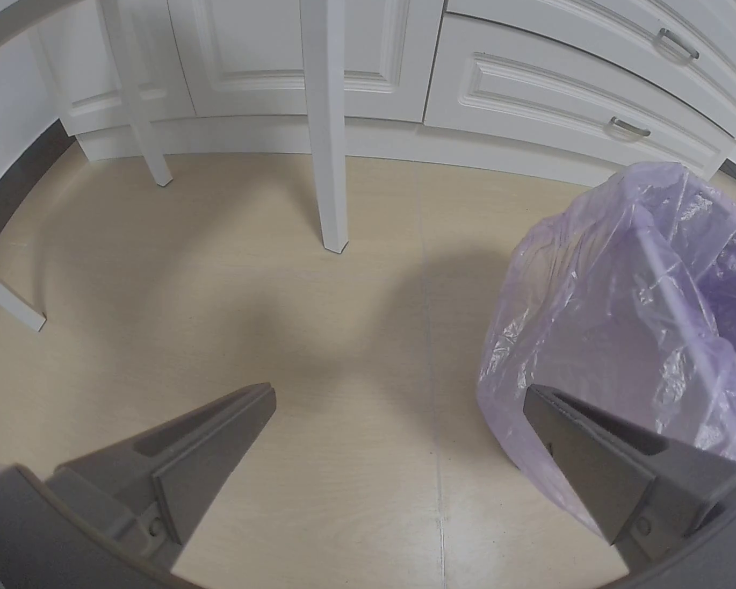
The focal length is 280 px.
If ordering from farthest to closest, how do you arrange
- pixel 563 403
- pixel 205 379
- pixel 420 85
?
pixel 420 85 → pixel 205 379 → pixel 563 403

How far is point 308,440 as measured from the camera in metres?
0.261

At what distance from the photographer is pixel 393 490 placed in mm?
239

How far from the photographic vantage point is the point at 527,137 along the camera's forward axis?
1.292 feet

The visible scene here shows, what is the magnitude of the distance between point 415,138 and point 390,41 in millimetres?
176

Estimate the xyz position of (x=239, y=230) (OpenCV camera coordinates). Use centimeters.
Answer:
(-19.0, -8.9, 38.4)

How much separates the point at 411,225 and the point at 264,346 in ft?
0.849

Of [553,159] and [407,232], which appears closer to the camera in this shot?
[407,232]

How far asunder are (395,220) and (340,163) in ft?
0.528

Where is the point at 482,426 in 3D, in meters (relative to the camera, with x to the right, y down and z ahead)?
(0.116, 0.141, 0.266)

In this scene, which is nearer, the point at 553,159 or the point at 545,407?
the point at 545,407

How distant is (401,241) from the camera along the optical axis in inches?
15.08

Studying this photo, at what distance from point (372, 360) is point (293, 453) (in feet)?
0.405

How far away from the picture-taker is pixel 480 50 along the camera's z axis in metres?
0.279

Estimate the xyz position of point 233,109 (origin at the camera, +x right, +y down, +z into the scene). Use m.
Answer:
(-0.239, -0.305, 0.388)

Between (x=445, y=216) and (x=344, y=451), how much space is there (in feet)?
1.135

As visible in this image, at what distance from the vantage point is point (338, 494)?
0.777 ft

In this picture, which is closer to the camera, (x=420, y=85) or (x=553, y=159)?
(x=420, y=85)

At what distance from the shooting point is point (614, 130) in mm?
339

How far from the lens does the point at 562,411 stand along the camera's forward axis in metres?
0.070

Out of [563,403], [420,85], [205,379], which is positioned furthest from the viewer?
[420,85]

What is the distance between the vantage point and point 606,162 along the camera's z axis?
408 millimetres

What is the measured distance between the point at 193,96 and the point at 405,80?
1.186 ft
